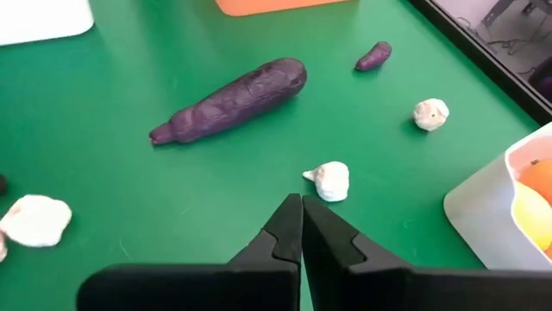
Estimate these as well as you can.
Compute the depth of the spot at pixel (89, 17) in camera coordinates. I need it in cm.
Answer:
29.5cm
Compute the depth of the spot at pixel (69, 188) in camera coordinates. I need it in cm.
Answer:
21.5cm
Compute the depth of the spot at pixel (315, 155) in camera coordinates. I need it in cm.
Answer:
27.1cm
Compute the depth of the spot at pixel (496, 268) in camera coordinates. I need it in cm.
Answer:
23.6cm
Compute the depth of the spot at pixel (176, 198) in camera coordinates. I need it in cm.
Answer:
22.6cm
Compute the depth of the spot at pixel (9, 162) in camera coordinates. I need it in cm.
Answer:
21.6cm
